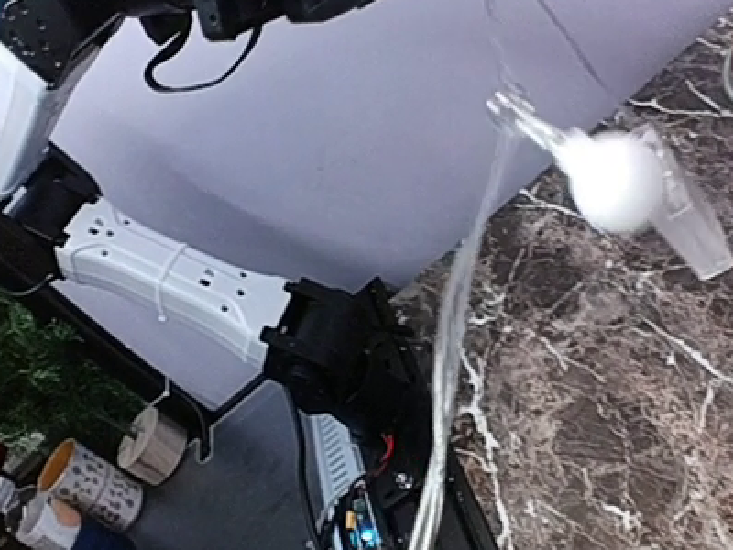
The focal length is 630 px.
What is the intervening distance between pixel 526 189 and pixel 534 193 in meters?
0.015

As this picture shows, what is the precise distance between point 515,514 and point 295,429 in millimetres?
293

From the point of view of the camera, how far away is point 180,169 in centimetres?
64.1

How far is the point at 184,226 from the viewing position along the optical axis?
0.670 meters

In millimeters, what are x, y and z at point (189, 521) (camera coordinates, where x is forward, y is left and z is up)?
(659, 202, -280)

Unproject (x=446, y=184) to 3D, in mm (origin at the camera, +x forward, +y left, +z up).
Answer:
(706, -91, 103)

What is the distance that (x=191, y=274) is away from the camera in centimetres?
48.0

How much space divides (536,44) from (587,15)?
0.241ft

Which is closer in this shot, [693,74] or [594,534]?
[594,534]

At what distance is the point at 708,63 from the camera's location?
57.9cm

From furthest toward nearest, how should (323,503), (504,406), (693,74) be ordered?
1. (693,74)
2. (323,503)
3. (504,406)

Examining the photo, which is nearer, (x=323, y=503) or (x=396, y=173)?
(x=323, y=503)

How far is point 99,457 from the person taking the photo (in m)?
0.739

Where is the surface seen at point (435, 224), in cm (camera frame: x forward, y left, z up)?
(72.6, -8.0, 5.9)

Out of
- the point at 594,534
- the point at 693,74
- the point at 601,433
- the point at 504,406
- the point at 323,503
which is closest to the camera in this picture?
the point at 594,534

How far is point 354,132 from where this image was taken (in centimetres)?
65.9

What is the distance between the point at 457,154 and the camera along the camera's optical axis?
0.693m

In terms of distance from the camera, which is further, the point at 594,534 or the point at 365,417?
the point at 365,417

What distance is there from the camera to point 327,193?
0.685 m

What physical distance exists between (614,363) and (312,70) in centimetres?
40.8

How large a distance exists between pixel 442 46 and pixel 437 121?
0.273ft

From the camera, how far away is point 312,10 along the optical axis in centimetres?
20.7

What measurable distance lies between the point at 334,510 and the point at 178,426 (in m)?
0.317
